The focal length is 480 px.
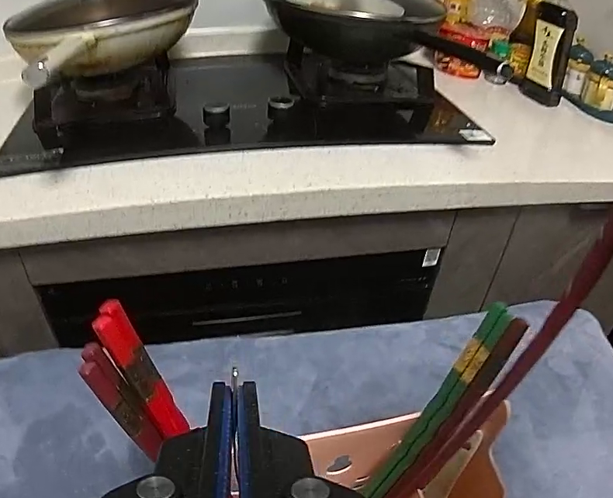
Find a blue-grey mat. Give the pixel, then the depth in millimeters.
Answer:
(583, 466), 359 millimeters

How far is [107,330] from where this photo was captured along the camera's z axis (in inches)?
6.45

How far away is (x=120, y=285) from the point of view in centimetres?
59.8

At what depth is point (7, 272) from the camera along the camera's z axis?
534 mm

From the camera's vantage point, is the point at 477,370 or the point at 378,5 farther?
the point at 378,5

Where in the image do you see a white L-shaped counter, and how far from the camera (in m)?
(233, 195), 0.539 m

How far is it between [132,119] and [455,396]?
2.036 ft

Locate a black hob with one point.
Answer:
[233,117]

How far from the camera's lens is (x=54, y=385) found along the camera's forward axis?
14.96 inches

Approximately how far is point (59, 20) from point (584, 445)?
32.77 inches

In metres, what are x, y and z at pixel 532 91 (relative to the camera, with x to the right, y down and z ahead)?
(0.500, -0.341, 0.918)

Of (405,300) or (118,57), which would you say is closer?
(118,57)

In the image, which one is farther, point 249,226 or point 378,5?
point 378,5

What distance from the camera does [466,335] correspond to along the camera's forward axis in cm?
47.1

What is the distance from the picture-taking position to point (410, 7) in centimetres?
75.0

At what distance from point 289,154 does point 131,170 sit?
0.672ft

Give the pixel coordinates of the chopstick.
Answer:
[567,311]

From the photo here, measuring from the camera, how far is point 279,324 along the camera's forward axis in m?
0.715

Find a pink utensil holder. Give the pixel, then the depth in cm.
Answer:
(458, 485), 27.7 cm

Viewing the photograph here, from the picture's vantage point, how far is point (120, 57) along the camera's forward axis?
603 mm

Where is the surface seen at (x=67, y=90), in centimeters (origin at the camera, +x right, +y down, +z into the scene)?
(-39.9, -27.9, 71.3)

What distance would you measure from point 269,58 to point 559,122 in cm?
60.5
